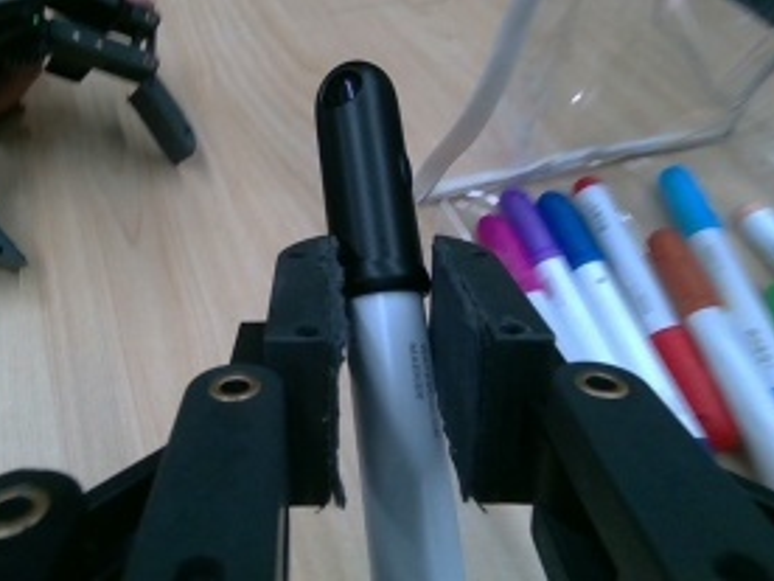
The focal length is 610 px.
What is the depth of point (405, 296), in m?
0.102
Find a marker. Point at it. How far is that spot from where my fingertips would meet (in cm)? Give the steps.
Where the fingertips would meet: pixel (380, 291), depth ~ 11.2 cm
Marker: pixel (646, 296), depth ~ 25.5 cm
Forward = object depth - fingertip depth = 25.5 - 11.2 = 14.3 cm
Right of the fingertips ~ 12.3 cm
Down from the fingertips ~ 1.3 cm
Distance = sqrt(forward**2 + right**2 + down**2) = sqrt(14.3**2 + 12.3**2 + 1.3**2) = 18.9 cm
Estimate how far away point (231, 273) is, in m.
0.265
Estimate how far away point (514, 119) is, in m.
0.350
